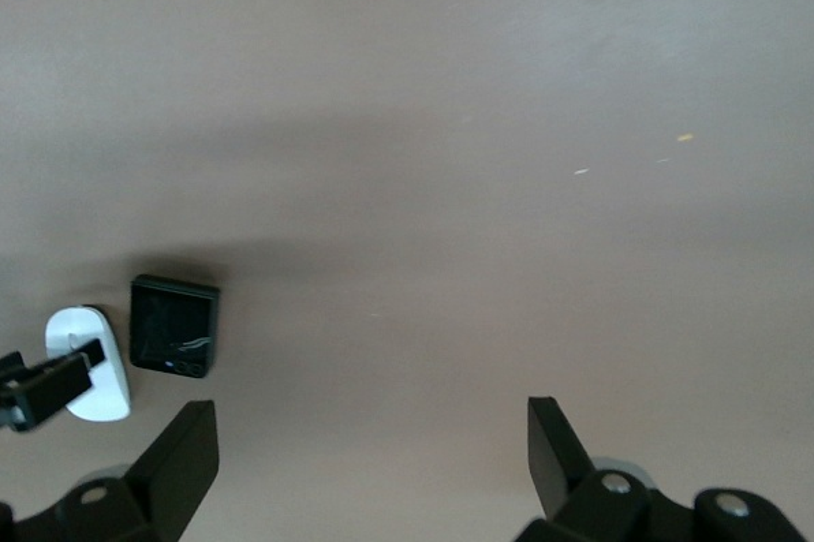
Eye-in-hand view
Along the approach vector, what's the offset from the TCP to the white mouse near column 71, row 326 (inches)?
About 11.1in along the axis.
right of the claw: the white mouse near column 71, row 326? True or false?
False.
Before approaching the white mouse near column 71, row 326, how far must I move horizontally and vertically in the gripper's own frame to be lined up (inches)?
The gripper should go 10.8in to the left and 2.7in down.
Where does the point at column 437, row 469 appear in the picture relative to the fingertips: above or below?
The point at column 437, row 469 appears below the fingertips in the picture.
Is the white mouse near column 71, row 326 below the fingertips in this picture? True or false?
False.
